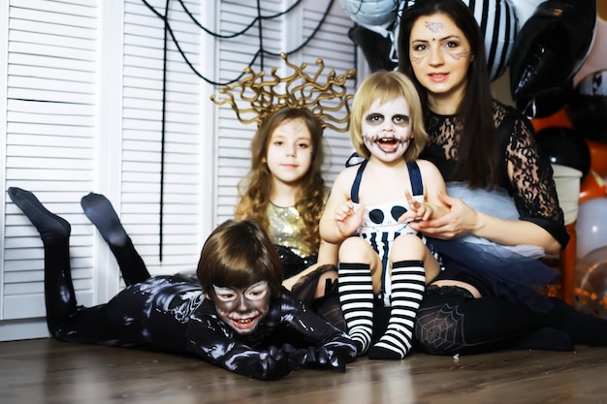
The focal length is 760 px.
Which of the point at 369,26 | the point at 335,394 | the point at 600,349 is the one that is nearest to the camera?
the point at 335,394

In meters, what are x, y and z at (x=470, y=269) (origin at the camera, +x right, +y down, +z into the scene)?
(0.48, 0.20, 2.18)

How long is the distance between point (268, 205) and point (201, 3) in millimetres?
819

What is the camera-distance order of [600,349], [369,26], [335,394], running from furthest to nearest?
[369,26]
[600,349]
[335,394]

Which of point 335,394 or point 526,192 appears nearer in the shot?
point 335,394

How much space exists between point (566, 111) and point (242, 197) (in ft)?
4.46

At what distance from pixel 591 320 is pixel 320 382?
3.32 ft

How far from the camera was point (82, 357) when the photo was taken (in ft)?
6.77

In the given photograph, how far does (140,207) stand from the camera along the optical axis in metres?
2.67

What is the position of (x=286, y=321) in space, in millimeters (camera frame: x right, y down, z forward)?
(-43, 301, 1911)

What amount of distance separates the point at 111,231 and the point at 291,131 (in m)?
0.69

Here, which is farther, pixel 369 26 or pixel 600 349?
pixel 369 26

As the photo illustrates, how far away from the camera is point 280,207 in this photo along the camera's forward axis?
263 cm

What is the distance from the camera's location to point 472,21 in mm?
2338

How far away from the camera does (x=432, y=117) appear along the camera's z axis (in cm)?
241

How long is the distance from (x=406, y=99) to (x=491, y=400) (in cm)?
99

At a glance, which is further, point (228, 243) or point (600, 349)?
point (600, 349)

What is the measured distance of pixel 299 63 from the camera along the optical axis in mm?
3084

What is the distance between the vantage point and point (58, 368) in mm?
1895

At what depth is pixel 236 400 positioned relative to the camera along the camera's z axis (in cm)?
149

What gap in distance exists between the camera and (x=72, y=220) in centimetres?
253

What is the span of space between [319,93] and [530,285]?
53.6 inches

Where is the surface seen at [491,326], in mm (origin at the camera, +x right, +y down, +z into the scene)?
(507, 338, 2045)
